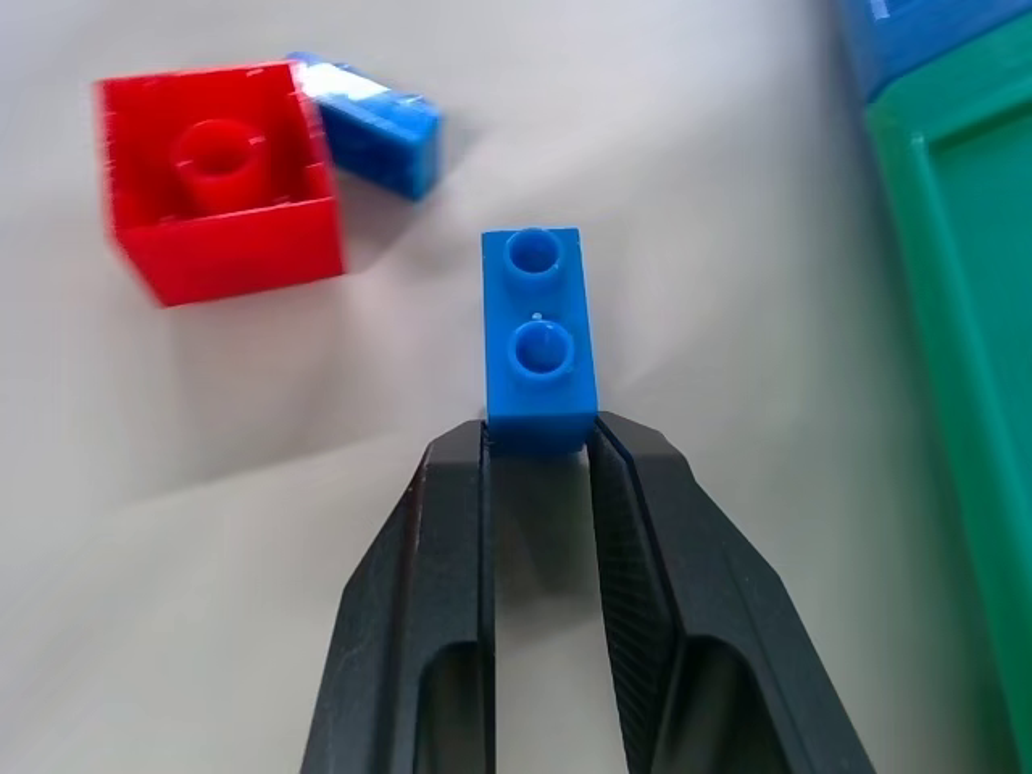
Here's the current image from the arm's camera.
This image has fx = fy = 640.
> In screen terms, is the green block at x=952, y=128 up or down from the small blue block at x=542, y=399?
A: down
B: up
B
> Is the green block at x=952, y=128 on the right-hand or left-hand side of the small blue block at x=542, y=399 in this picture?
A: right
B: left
A
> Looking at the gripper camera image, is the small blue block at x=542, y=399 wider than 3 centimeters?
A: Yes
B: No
B
